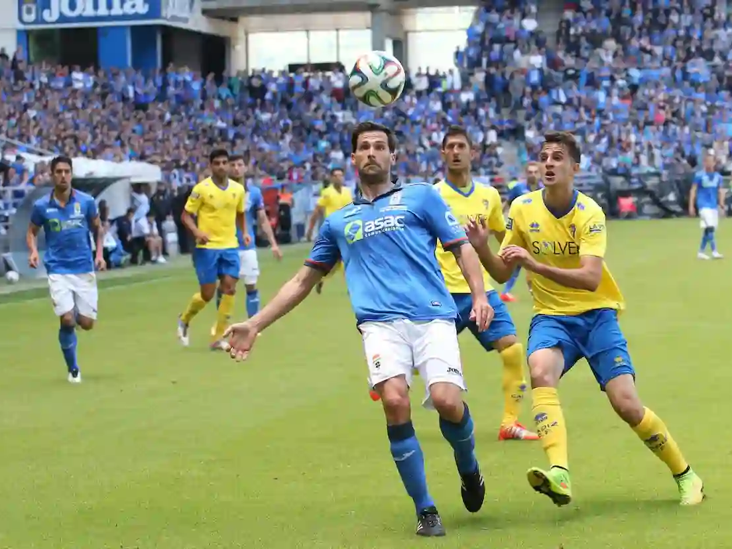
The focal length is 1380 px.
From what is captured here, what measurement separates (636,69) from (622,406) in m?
42.3

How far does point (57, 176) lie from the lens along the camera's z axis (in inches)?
518

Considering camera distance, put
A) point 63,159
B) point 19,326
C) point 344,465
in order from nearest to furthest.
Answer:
point 344,465 → point 63,159 → point 19,326

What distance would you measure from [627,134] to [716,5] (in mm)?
7285

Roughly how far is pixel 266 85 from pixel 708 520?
42.4 metres

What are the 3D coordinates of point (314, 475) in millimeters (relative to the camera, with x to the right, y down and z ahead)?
(-313, 1226, 8409)

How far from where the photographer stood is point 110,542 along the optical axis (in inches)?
269

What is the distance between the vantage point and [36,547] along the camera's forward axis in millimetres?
6800

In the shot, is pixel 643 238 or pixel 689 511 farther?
pixel 643 238

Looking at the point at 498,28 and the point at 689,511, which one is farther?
the point at 498,28

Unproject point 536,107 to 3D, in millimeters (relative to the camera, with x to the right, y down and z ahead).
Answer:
(5882, -5768, 47680)

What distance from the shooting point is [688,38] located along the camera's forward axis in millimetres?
49049

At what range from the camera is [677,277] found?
22.7 metres

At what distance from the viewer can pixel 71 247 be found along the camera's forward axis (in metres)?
13.4

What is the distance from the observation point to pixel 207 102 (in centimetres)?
4569

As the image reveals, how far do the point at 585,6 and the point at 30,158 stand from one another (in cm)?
2696

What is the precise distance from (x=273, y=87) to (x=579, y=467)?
4076cm

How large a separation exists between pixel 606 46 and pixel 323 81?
10202 millimetres

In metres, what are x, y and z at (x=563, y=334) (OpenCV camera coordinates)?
(1.08, 0.33, 7.50)

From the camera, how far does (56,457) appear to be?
9.36m

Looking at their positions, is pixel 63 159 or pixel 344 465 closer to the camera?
pixel 344 465

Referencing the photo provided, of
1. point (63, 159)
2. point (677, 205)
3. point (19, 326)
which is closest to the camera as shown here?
point (63, 159)

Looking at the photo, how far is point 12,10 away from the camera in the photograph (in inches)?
1836
